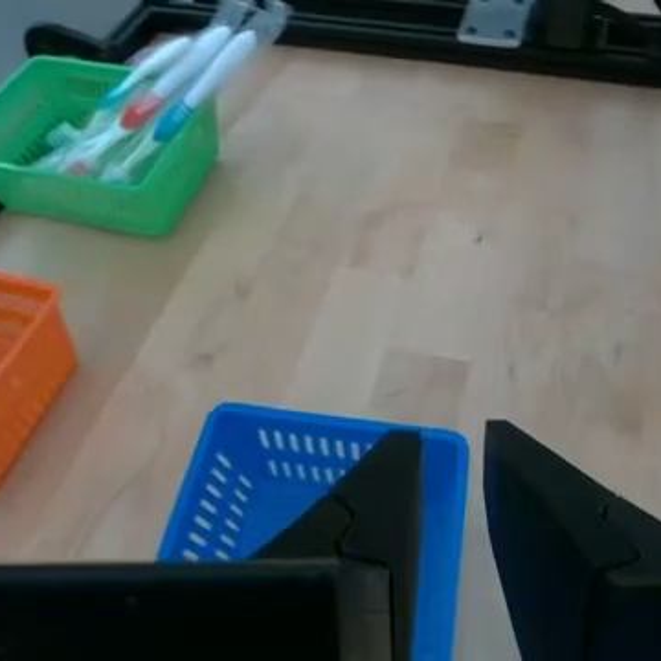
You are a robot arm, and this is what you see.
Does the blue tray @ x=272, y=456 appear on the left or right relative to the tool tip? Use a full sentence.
For alignment with the blue tray @ x=272, y=456, the direction of travel is left.
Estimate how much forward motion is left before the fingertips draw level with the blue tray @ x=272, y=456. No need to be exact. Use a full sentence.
The blue tray @ x=272, y=456 lies ahead of the gripper tips, along the gripper axis, by 13 cm.
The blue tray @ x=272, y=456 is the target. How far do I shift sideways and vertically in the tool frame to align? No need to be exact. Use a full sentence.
In the tool frame, pointing the fingers straight at the blue tray @ x=272, y=456 calls for a shift of 6 cm to the left and 8 cm down.
